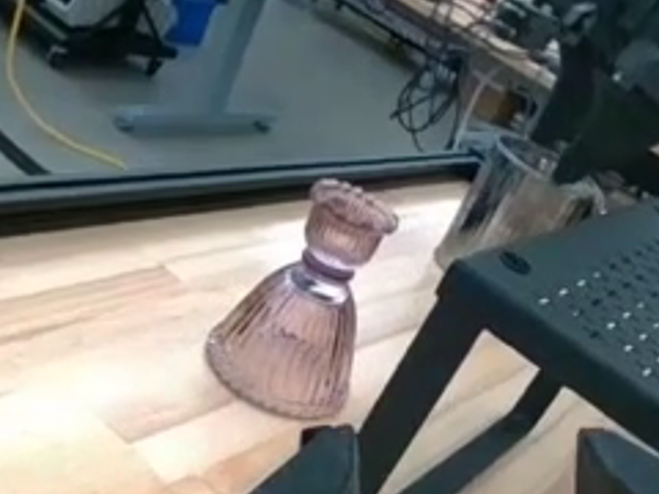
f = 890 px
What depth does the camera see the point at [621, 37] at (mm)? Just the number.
533
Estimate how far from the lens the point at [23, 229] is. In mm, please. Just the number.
424
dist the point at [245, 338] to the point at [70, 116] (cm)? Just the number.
258.5
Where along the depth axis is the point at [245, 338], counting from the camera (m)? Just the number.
0.390
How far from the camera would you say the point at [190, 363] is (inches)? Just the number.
15.2
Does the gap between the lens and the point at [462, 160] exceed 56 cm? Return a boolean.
true
